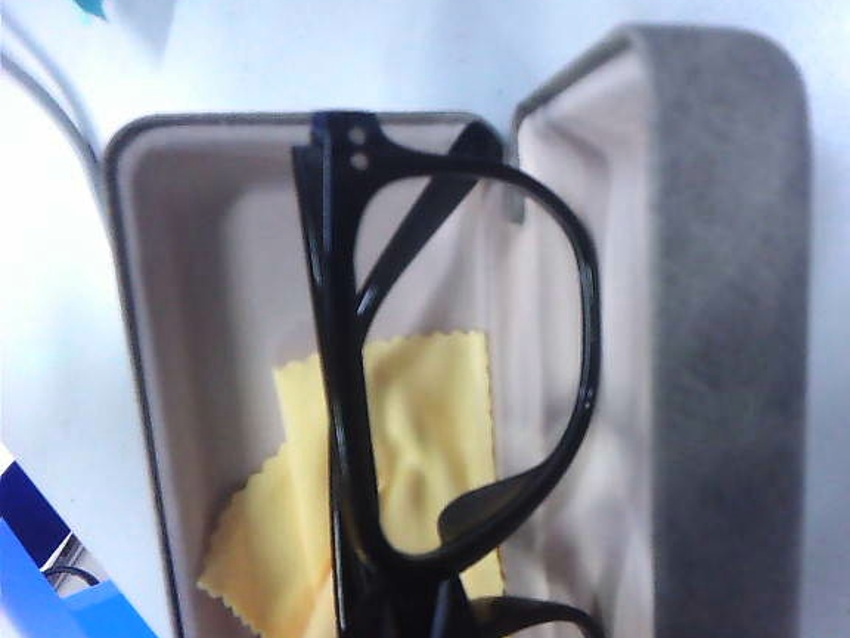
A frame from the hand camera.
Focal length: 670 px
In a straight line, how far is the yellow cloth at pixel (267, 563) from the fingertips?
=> about 0.067 meters
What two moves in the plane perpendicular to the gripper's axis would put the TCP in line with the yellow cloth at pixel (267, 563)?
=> 0.039 meters left, 0.040 meters down
